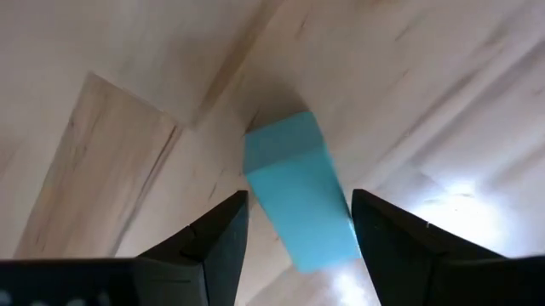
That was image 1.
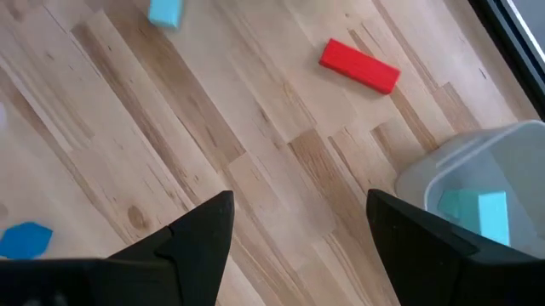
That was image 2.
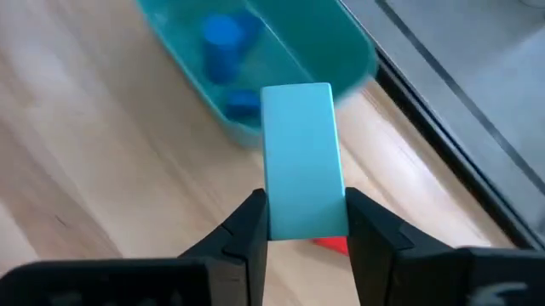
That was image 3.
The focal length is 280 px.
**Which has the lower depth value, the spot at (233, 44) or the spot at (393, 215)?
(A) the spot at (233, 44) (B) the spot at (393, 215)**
(B)

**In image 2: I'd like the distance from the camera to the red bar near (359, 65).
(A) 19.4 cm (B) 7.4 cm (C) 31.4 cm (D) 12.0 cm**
(C)

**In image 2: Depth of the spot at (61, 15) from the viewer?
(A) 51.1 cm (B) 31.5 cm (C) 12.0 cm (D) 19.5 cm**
(B)

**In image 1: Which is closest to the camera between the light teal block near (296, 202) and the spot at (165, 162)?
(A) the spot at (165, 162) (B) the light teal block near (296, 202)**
(B)

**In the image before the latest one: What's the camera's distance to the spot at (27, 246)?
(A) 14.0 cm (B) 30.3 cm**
(B)

